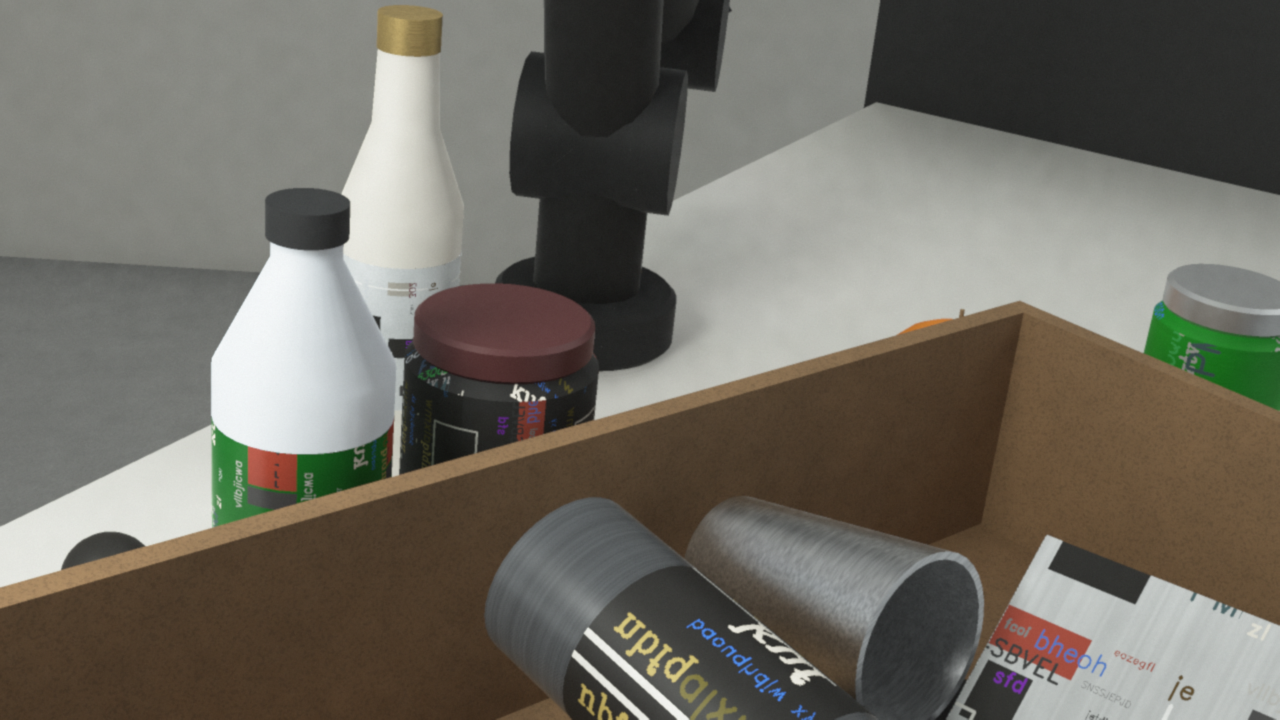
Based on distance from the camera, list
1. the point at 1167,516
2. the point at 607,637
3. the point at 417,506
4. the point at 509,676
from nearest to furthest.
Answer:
1. the point at 607,637
2. the point at 417,506
3. the point at 509,676
4. the point at 1167,516

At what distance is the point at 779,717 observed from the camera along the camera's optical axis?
1.543 feet

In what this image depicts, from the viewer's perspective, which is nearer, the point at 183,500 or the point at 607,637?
the point at 607,637

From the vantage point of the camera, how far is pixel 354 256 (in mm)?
819

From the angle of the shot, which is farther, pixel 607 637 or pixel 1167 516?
pixel 1167 516

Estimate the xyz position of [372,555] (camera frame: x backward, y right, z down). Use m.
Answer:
(-0.606, -0.095, 0.069)

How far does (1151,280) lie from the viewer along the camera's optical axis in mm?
1254

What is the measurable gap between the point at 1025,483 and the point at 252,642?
419mm

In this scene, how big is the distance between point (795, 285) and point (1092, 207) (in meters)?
0.360

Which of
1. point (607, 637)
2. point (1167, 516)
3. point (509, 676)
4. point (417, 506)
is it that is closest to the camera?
point (607, 637)

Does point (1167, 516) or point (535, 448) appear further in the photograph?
point (1167, 516)

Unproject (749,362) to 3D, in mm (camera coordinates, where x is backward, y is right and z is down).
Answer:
(-1043, 67, 2)

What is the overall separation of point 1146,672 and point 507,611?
0.232 m

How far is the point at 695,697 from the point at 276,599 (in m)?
0.175

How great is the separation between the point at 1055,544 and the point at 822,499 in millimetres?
150

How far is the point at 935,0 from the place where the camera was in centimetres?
159.1

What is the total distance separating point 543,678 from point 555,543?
0.041m

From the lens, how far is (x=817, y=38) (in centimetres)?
307.2

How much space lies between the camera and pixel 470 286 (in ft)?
2.380

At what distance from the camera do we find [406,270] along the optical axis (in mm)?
816

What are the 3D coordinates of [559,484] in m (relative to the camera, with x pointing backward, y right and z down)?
(-0.657, -0.031, 0.048)

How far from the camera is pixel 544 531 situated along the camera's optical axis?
1.737ft

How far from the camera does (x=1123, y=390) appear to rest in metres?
0.794
